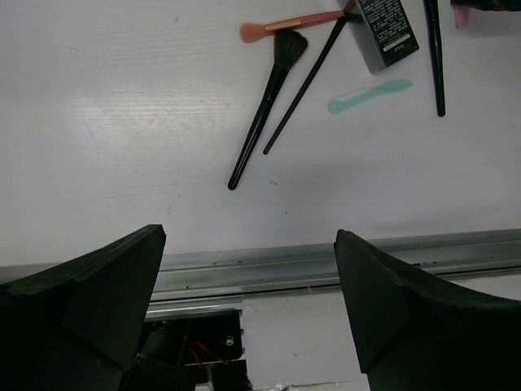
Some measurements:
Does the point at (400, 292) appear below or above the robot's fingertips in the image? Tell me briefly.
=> The point at (400, 292) appears below the robot's fingertips in the image.
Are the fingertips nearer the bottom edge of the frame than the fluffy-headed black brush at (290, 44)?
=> yes
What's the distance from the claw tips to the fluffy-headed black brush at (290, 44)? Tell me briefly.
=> roughly 27.4 centimetres
